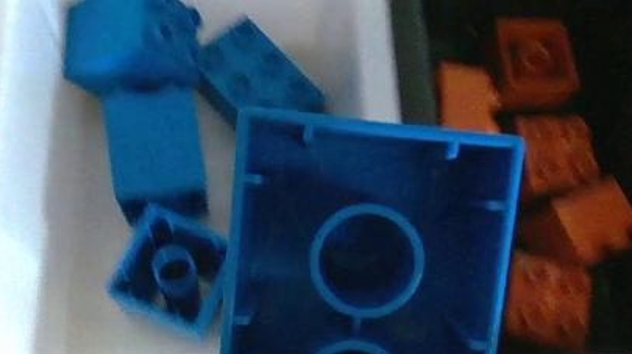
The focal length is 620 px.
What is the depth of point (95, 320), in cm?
22.7
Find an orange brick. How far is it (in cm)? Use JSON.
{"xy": [587, 225], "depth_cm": 23.5}
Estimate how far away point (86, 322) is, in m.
0.226
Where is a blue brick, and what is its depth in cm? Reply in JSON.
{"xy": [133, 31], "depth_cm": 21.4}
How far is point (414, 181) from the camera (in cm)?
8.1
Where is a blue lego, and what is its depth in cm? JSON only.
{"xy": [369, 264], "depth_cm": 8.3}
